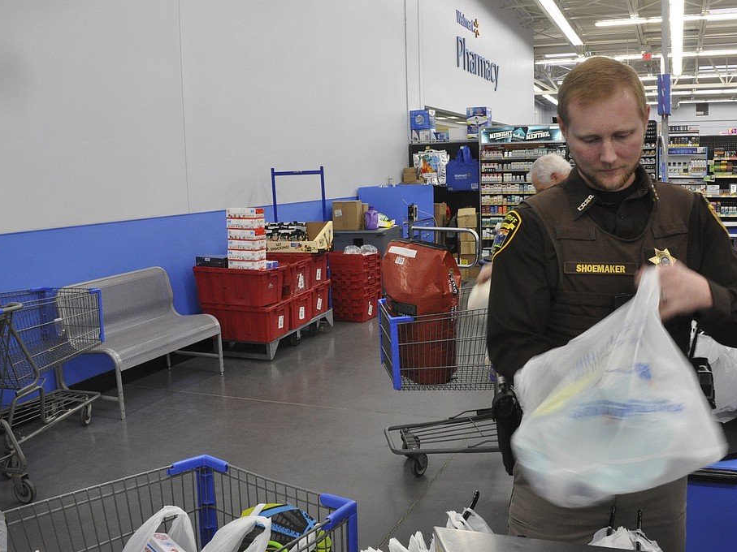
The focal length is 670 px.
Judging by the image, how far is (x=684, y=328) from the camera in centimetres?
148

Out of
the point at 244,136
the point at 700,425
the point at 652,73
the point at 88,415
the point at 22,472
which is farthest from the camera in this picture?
the point at 652,73

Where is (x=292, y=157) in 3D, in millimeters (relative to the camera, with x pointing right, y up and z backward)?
(-868, 1353, -7733)

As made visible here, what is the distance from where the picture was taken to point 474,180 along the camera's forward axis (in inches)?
428

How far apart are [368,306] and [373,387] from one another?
2.45 meters

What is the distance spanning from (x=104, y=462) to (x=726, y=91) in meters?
29.2

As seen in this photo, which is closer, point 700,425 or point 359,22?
point 700,425

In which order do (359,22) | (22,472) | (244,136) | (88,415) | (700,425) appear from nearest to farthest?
(700,425) → (22,472) → (88,415) → (244,136) → (359,22)

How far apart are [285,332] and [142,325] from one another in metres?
1.24

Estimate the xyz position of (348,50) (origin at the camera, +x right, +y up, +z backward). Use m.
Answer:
(-0.26, 2.99, -8.90)

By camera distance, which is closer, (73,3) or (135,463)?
(135,463)

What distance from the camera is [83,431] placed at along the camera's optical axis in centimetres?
435

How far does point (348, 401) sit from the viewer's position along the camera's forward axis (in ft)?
15.7

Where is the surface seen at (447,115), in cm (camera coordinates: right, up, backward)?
(150, 305, -1266)

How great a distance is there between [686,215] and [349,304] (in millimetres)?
6078

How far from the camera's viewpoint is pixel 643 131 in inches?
55.2

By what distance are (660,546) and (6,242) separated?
172 inches

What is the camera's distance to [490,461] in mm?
3701

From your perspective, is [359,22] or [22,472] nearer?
[22,472]

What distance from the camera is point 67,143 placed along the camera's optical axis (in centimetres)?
499

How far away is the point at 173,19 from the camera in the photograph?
592cm

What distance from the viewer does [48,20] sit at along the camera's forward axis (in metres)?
4.81

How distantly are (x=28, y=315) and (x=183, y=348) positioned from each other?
1.93 metres
